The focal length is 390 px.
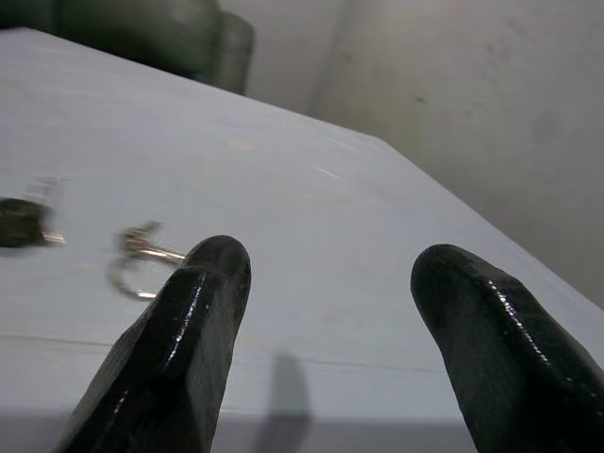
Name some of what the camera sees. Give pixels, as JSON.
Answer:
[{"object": "small key ring", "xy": [139, 256]}]

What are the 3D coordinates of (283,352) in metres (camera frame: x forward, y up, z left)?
(0.194, -0.066, 0.012)

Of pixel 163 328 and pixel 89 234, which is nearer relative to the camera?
pixel 163 328

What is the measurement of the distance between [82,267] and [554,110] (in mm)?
884

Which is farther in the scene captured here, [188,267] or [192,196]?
[192,196]

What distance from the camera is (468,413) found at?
7.7cm

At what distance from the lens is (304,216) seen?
356 mm

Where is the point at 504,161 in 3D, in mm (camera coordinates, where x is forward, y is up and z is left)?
(806, 126, -418)

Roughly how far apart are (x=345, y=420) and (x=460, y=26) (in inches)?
38.92

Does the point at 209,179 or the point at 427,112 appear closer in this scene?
the point at 209,179

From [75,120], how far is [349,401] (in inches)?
14.59

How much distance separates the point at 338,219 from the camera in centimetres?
37.9

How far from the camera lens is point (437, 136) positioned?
922 millimetres

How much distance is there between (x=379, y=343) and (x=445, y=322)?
0.15 m

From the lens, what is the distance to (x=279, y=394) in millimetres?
171

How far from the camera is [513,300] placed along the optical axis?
0.07m

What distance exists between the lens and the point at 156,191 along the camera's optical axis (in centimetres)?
30.2

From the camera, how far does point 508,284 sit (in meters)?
0.07
